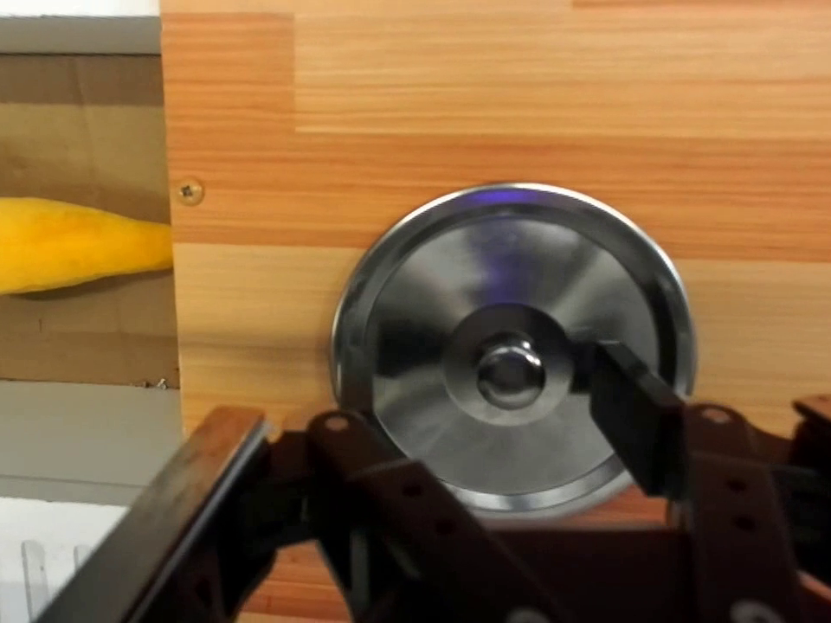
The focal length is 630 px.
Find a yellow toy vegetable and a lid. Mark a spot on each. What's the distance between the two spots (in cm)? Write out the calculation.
Yellow toy vegetable: pixel (9, 245), depth: about 25.6 cm
Lid: pixel (512, 273), depth: about 18.1 cm
Gap in the image plane: about 18.8 cm
Depth gap = 25.6 - 18.1 = 7.5 cm
Total distance = sqrt(gap in the image plane^2 + depth gap^2) = sqrt(18.8^2 + 7.5^2) = 20.2 cm
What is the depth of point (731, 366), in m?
0.183
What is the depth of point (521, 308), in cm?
18.3
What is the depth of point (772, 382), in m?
0.182
